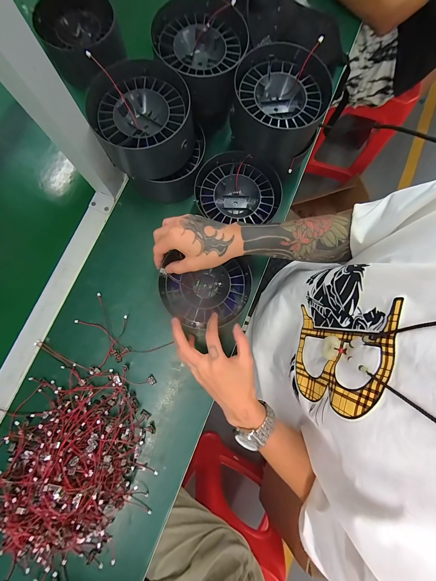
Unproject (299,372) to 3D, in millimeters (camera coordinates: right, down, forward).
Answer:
(118, 119, 337)

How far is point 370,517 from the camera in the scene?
0.178m

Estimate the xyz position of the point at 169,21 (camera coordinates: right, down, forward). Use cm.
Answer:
(-7.3, -40.9, 35.1)

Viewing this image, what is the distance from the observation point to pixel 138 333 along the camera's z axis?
1.275 feet

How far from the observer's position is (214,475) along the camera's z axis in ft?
2.836

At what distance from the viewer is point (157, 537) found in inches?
13.81

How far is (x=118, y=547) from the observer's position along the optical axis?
0.339 metres

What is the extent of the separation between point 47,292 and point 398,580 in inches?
20.70

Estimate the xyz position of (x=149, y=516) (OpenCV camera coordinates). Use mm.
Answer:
(-106, 348, 355)

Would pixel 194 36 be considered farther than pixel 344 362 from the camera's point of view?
Yes

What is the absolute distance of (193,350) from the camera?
1.028ft

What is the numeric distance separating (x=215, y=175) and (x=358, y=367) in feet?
1.132

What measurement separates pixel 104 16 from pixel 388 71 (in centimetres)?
81.1

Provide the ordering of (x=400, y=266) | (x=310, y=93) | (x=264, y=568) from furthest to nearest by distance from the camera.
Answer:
1. (x=264, y=568)
2. (x=310, y=93)
3. (x=400, y=266)

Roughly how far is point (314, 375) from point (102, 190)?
458 millimetres

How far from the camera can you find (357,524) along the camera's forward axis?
0.615ft

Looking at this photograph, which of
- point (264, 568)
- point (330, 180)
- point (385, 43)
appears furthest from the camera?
point (330, 180)

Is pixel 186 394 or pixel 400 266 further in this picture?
pixel 186 394

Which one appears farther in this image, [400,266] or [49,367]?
[49,367]

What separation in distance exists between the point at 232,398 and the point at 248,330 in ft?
0.822

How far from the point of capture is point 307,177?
1.172m

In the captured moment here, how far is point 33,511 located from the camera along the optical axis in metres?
0.308
